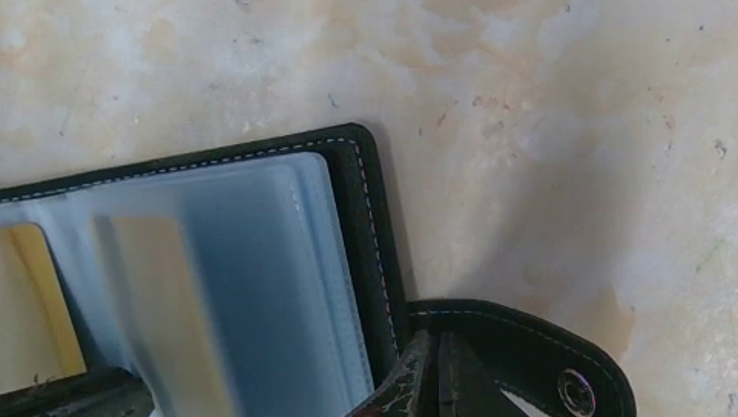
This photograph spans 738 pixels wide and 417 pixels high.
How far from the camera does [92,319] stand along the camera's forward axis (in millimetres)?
183

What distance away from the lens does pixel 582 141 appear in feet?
0.437

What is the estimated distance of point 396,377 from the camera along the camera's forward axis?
11.1 centimetres

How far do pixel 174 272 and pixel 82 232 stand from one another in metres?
0.028

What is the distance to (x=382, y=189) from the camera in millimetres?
150

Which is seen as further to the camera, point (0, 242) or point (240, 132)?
point (0, 242)

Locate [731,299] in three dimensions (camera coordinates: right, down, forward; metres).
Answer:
(0.075, 0.019, 0.127)

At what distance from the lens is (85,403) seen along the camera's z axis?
16.3cm

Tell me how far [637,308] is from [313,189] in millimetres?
76

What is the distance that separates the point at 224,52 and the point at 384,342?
75 mm

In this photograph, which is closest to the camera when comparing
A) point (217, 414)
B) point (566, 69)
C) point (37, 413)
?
point (566, 69)

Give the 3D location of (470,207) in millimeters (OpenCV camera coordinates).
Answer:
(22, 0, 144)

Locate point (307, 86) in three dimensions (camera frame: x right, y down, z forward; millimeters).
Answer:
(-13, -27, 153)

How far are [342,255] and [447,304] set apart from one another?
27 millimetres

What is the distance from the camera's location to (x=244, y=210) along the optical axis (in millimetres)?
162

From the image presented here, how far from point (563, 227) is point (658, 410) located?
0.046m

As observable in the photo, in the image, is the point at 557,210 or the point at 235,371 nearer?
the point at 557,210

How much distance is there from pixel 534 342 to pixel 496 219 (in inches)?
1.10

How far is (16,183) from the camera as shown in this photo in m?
0.187

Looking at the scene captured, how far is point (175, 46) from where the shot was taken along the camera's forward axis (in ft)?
0.533

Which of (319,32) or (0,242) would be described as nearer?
(319,32)

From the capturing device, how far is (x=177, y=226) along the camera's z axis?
0.554 feet

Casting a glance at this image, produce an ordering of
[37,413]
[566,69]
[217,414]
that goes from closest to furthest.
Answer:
[566,69], [37,413], [217,414]
